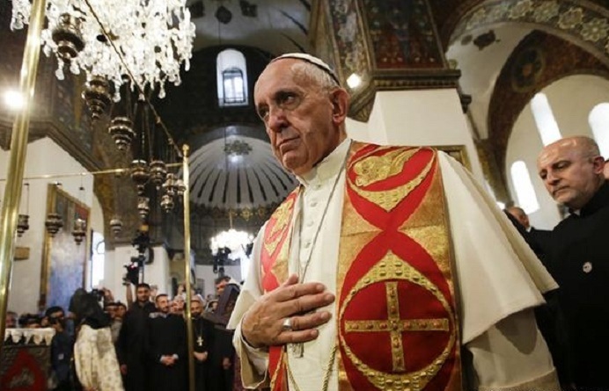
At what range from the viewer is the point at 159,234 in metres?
14.7

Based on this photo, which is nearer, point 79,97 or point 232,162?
point 79,97

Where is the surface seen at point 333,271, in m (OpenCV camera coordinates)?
(0.09, 0.23, 1.24)

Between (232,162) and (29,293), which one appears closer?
(29,293)

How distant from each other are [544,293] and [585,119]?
11.3 m

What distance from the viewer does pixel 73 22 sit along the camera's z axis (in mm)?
2455

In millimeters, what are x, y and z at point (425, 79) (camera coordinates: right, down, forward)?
(1858, -1784, 6273)

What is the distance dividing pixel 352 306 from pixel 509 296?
1.31ft

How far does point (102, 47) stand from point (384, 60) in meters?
4.02

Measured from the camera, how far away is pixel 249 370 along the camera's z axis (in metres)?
1.41

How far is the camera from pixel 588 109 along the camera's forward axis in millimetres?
10266

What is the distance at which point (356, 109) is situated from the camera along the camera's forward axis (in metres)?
6.57

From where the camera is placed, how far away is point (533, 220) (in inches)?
463

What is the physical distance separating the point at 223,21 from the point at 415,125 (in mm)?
9950

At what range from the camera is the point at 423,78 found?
627 cm

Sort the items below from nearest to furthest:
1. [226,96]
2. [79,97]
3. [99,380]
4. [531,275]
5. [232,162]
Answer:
[531,275] → [99,380] → [79,97] → [226,96] → [232,162]

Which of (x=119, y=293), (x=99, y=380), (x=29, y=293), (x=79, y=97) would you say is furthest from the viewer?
(x=119, y=293)

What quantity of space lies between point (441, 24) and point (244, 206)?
14921mm

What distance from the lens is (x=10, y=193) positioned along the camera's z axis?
1.62 meters

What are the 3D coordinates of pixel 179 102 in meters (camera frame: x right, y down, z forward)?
(-4.51, -3.35, 14.69)

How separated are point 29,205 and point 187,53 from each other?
13.0ft

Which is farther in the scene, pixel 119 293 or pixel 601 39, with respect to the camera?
pixel 119 293

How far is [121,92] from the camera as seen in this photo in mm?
11570
